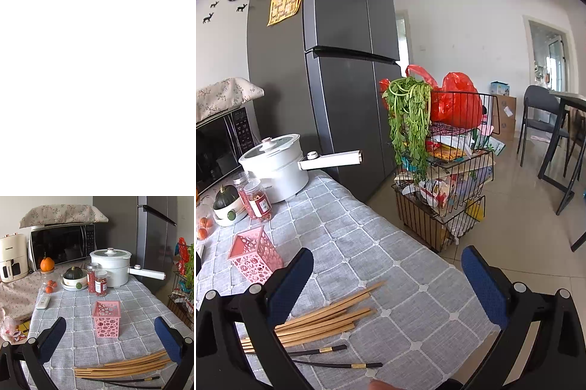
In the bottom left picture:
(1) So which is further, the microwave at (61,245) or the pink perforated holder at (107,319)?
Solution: microwave
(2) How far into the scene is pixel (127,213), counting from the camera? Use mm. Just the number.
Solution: 598
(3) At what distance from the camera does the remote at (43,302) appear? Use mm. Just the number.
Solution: 479
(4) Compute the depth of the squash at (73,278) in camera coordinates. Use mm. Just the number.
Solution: 567
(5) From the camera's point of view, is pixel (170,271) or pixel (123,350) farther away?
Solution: pixel (170,271)
